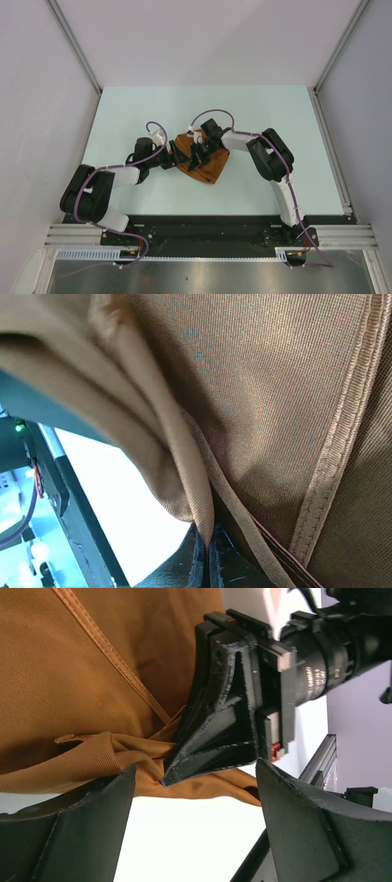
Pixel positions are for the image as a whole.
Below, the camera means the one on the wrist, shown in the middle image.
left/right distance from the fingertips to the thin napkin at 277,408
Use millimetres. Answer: right 22 mm
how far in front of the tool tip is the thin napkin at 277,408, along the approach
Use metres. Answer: approx. 0.012 m
